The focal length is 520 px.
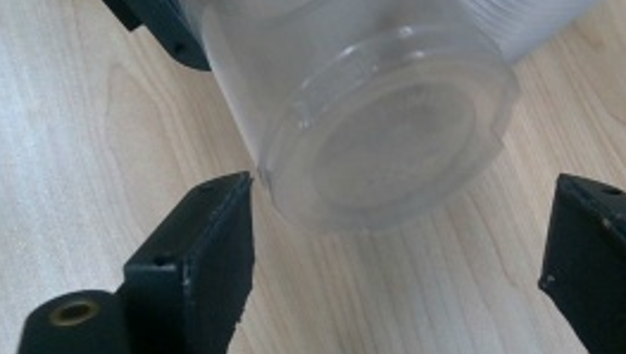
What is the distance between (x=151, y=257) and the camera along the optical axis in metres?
0.07

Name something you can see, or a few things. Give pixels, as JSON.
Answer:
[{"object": "cup", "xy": [322, 20]}]

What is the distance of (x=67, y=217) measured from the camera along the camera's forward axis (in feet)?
0.67

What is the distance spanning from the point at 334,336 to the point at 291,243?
0.04 metres

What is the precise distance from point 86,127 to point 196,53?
10.1 centimetres

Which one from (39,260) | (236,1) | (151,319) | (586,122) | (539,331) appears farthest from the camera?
(586,122)

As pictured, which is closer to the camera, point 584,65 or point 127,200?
point 127,200

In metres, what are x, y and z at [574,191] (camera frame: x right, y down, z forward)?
(0.047, 0.003, 0.089)

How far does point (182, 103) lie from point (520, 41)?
0.14 m

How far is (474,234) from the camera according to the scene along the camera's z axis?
8.94 inches

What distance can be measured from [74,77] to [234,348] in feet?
0.41

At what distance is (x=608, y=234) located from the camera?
0.08 meters

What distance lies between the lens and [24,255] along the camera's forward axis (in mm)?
199

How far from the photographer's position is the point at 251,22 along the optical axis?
0.334 ft

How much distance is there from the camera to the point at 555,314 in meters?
0.23

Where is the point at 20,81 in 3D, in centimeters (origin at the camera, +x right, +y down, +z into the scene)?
(-11.3, -3.7, 21.0)

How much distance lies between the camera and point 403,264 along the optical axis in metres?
0.22

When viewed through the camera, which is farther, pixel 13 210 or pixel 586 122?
pixel 586 122
